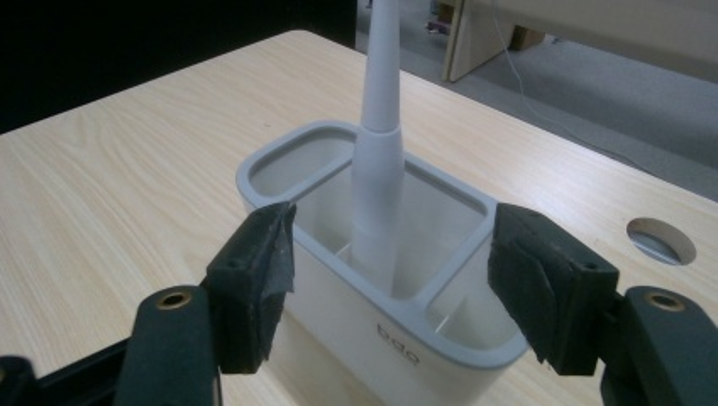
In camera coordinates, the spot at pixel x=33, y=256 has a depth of 0.277 m.
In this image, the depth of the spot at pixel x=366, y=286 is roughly 0.136 m.
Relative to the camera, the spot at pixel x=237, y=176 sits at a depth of 0.176 m.
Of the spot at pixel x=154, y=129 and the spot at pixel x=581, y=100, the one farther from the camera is the spot at pixel x=581, y=100.
